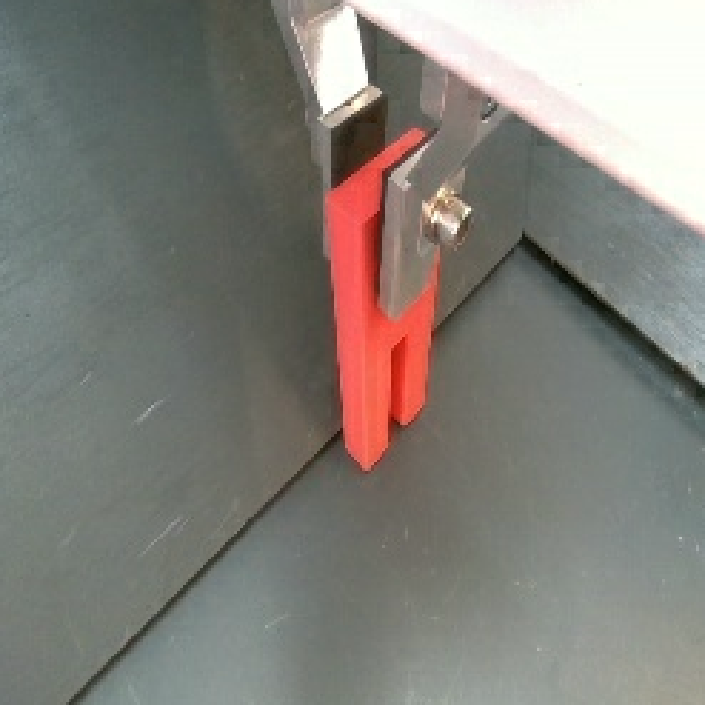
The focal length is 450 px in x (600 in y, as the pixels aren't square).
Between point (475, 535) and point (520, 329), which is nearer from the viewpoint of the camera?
point (475, 535)

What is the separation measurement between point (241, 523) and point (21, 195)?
0.373ft

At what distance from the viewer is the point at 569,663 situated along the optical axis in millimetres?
169

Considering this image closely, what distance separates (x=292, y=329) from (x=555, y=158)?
172 mm

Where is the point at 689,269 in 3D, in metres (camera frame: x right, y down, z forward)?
(0.166, -0.031, 0.221)

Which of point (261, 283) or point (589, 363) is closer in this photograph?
point (261, 283)

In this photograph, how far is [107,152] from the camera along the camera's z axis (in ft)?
0.479

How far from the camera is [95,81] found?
143mm

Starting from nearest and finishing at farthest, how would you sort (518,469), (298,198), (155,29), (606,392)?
1. (155,29)
2. (298,198)
3. (518,469)
4. (606,392)

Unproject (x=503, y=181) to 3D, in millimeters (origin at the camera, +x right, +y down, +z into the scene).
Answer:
(84, -71, 248)

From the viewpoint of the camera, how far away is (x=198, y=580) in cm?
17.6

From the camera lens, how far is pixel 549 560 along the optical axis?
0.611 ft

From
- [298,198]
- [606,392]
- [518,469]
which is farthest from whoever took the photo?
[606,392]

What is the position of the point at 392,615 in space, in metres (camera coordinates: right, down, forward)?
(0.016, 0.077, 0.174)

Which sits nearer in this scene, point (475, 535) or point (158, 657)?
point (158, 657)

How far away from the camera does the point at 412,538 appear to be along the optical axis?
18.8 centimetres

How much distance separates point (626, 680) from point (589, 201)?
6.84 inches

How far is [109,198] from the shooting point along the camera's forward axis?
147 mm

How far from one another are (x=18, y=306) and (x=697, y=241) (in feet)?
0.941

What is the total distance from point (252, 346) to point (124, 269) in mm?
50

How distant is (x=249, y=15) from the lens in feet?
0.553

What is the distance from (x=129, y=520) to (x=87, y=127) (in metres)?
0.101

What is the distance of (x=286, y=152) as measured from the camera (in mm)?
180
